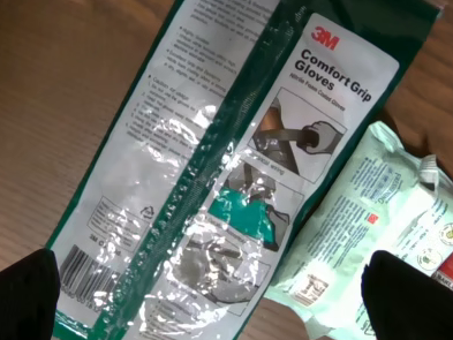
The pack at pixel x=393, y=209 appears at a camera distance of 212mm.
To land the fingertips on the green glove package at pixel x=293, y=34, translate the gripper 49mm right, 32mm up and 145mm forward.
The horizontal offset in the image from the tool tip to the pack at pixel x=393, y=209 is 106mm right.
